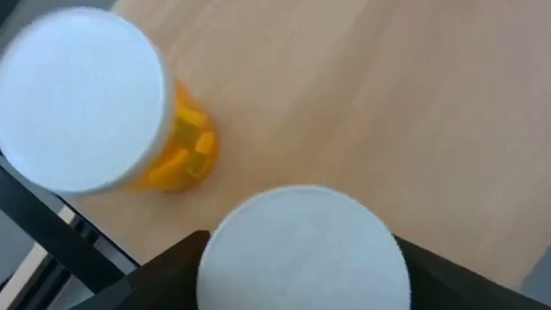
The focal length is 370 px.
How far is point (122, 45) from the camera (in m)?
0.09
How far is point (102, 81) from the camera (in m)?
0.08
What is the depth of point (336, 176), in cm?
14.3
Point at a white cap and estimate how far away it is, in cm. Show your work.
Pixel: (83, 91)
Edges: (41, 17), (117, 182)
Apparent size = √((117 − 41)² + (182 − 17)²) = 182 px
True size ≈ 4.4 cm
Distance = focal length × true size / apparent size = 370 × 4.4 / 182 = 8.9 cm
